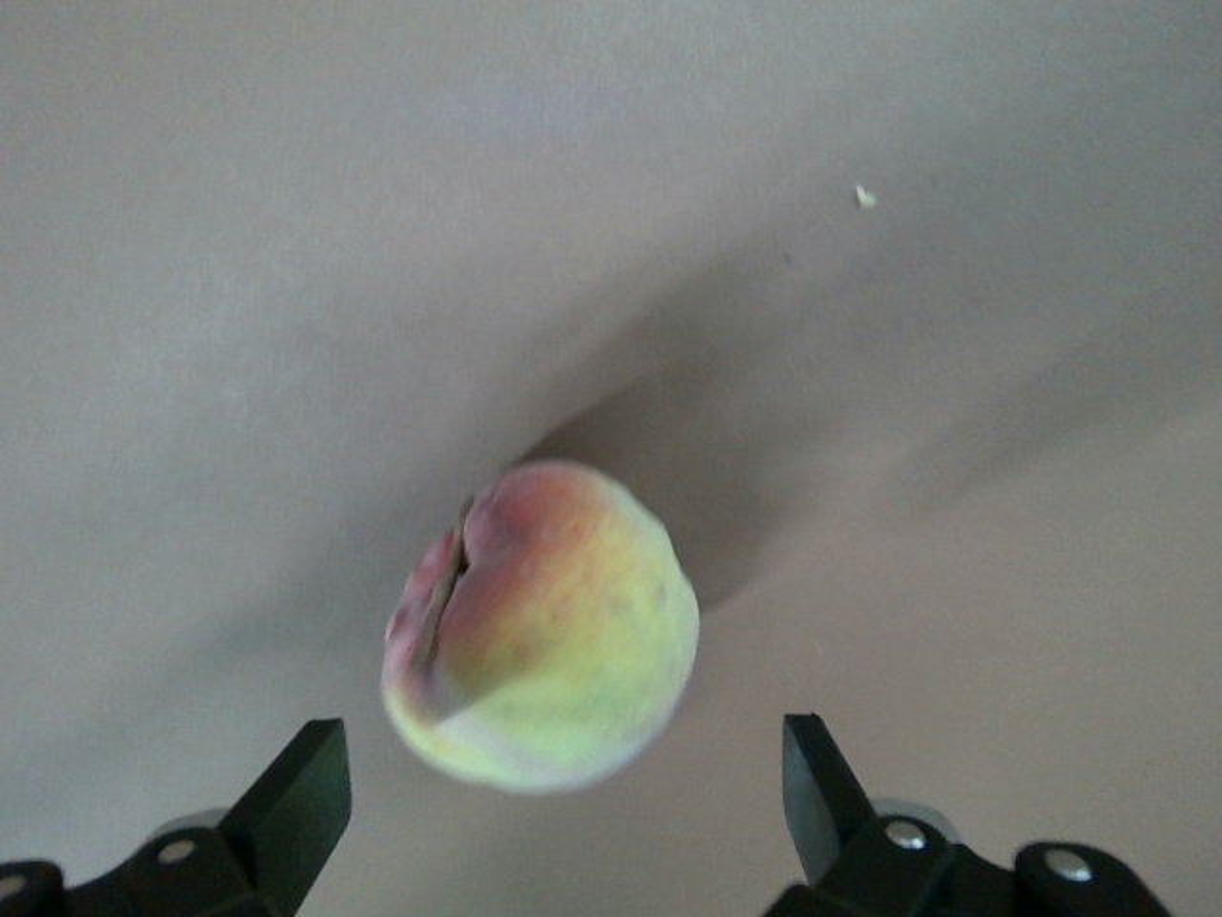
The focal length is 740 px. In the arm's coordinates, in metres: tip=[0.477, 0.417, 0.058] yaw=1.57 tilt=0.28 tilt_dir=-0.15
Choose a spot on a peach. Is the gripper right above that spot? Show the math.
Peach: at (545, 625)
Where the gripper would land: (566, 730)
Offset right in the picture ≈ -0.004 m
Offset up in the picture ≈ 0.024 m
Picture right, in the arm's axes = (cos(yaw), sin(yaw)) = (cos(1.57), sin(1.57)) = (0.001, 1.000)
Picture up, in the arm's axes = (-sin(yaw), cos(yaw)) = (-1.000, 0.001)
Move = offset right * picture right + offset up * picture up = -0.004 * (0.001, 1.000) + 0.024 * (-1.000, 0.001) = (-0.024, -0.004) m
New position = tip + move = (0.477, 0.417) + (-0.024, -0.004) = (0.453, 0.413) m
Distance to move = sqrt((-0.024)^2 + (-0.004)^2) = 0.024 m
Lined up (within 0.02 m)? 0.024 >= 0.02, so no
